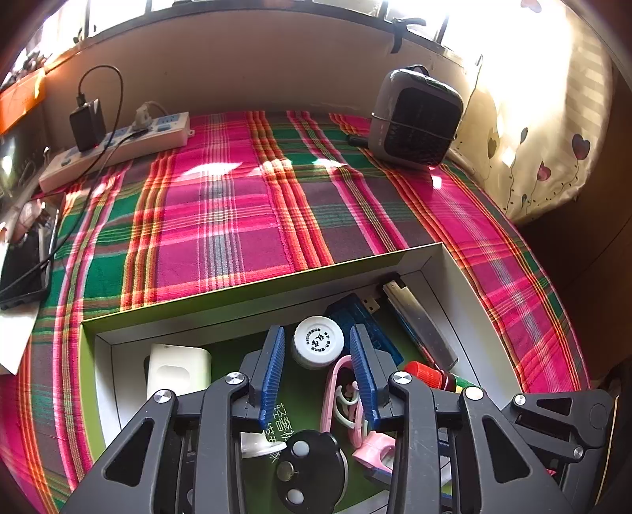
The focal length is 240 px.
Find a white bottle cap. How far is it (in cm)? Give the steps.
Location: (318, 342)
Opposite edges: (297, 361), (336, 323)
Span in the image = sqrt((336 - 297)^2 + (361 - 323)^2) = 54 px
True span ≈ 3.0 cm
Depth = focal length * true span / span in the image = 240 * 3.0 / 54 = 13.3 cm
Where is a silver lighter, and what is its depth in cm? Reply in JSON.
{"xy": [418, 320], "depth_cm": 15.1}
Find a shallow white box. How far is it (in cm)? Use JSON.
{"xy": [245, 304], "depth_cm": 12.8}
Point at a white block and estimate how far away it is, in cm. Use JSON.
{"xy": [177, 369], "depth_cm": 9.8}
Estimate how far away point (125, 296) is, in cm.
13.2
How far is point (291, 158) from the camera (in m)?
0.26
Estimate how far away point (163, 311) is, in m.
0.11
